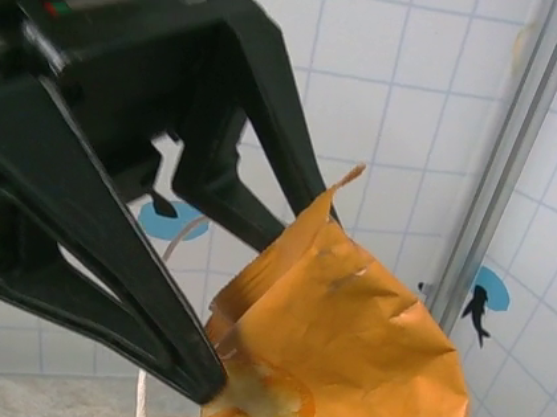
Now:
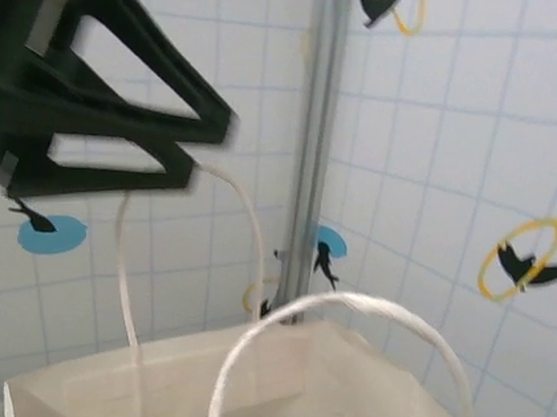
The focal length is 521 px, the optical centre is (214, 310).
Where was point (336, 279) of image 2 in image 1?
[486, 335]
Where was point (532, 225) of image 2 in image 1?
out of view
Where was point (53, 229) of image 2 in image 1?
[175, 215]
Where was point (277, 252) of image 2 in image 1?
[423, 284]
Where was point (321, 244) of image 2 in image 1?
[479, 288]
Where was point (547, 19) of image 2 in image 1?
out of view
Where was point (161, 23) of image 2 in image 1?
[337, 2]
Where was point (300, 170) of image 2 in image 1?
[474, 196]
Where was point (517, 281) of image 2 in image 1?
out of view
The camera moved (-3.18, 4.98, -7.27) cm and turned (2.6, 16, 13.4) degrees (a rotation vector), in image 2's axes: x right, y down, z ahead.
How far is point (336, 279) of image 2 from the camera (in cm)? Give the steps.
Match in image 1: (486, 335)
Lens distortion: small
Corrected for the turn = (486, 335) rotated by (-2.6, -16, -13.4) degrees = (323, 313)
Shift in y = 313 − 279 = 34 px
Pixels from centre = 313 − 310 = 3 px
Depth = (focal length × move down − pixels from centre × move ahead) ÷ shift = (521 × 4.98 − 3 × (-7.27)) ÷ 34 = (2594.58 − (-21.81)) ÷ 34 = 2616.39 ÷ 34 = 77.0 cm
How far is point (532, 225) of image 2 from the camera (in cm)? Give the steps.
Match in image 1: out of view, so can't triangulate
Estimated depth ≈ 50.6 cm
